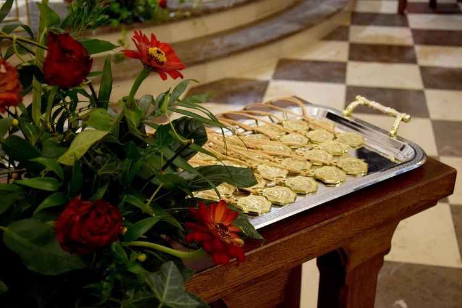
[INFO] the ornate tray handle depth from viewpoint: 1.50m.
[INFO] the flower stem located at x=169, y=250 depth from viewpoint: 0.87m.
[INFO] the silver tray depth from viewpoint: 1.39m.
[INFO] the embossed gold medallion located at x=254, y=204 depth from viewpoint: 1.19m.
